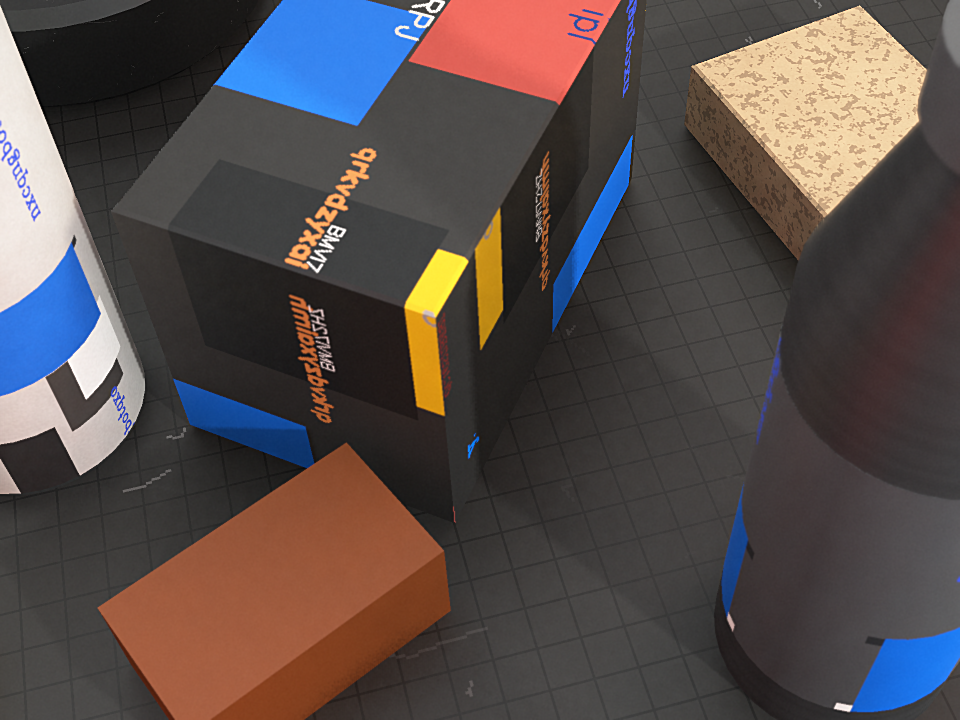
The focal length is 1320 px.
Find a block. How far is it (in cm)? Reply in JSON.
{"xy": [284, 599], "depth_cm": 26.1}
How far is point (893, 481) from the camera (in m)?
0.193
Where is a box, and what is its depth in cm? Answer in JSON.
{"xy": [385, 225], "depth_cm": 25.3}
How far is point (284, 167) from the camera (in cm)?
26.3
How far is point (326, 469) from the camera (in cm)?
27.8
